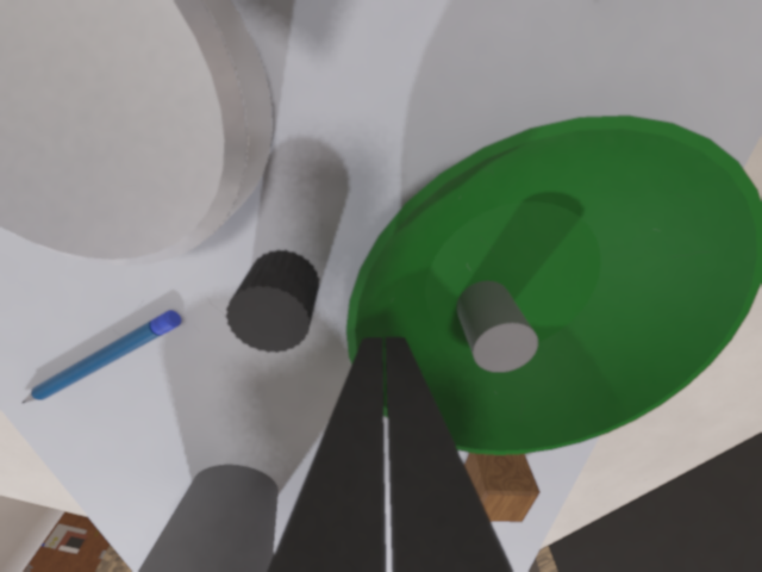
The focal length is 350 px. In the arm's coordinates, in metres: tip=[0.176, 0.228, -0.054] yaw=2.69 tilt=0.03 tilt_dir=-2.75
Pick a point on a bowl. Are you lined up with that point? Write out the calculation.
Bowl: pixel (584, 266)
Where the gripper would land: (381, 295)
Offset right in the picture ~ 0.081 m
Offset up in the picture ~ -0.001 m
Picture right, in the arm's axes = (cos(yaw), sin(yaw)) = (cos(2.69), sin(2.69)) = (-0.900, 0.436)
Picture up, in the arm's axes = (-sin(yaw), cos(yaw)) = (-0.436, -0.900)
Move = offset right * picture right + offset up * picture up = 0.081 * (-0.900, 0.436) + (-0.001) * (-0.436, -0.900) = (-0.072, 0.036) m
New position = tip + move = (0.176, 0.228) + (-0.072, 0.036) = (0.104, 0.264) m
Distance to move = sqrt((-0.072)**2 + 0.036**2) = 0.080 m
Lined up (within 0.02 m)? 0.080 >= 0.02, so no
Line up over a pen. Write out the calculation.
Pen: pixel (106, 355)
Where the gripper would land: (381, 295)
Offset right in the picture ~ -0.120 m
Offset up in the picture ~ -0.035 m
Picture right, in the arm's axes = (cos(yaw), sin(yaw)) = (cos(2.69), sin(2.69)) = (-0.900, 0.436)
Picture up, in the arm's axes = (-sin(yaw), cos(yaw)) = (-0.436, -0.900)
Move = offset right * picture right + offset up * picture up = -0.120 * (-0.900, 0.436) + (-0.035) * (-0.436, -0.900) = (0.123, -0.021) m
New position = tip + move = (0.176, 0.228) + (0.123, -0.021) = (0.299, 0.207) m
Distance to move = sqrt(0.123**2 + (-0.021)**2) = 0.125 m
Already lined up (within 0.02 m)? 0.125 >= 0.02, so no
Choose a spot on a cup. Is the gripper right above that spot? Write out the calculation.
Cup: pixel (219, 524)
Where the gripper would land: (381, 295)
Offset right in the picture ~ -0.086 m
Offset up in the picture ~ -0.126 m
Picture right, in the arm's axes = (cos(yaw), sin(yaw)) = (cos(2.69), sin(2.69)) = (-0.900, 0.436)
Picture up, in the arm's axes = (-sin(yaw), cos(yaw)) = (-0.436, -0.900)
Move = offset right * picture right + offset up * picture up = -0.086 * (-0.900, 0.436) + (-0.126) * (-0.436, -0.900) = (0.132, 0.076) m
New position = tip + move = (0.176, 0.228) + (0.132, 0.076) = (0.308, 0.304) m
Distance to move = sqrt(0.132**2 + 0.076**2) = 0.152 m
Lined up (within 0.02 m)? 0.152 >= 0.02, so no
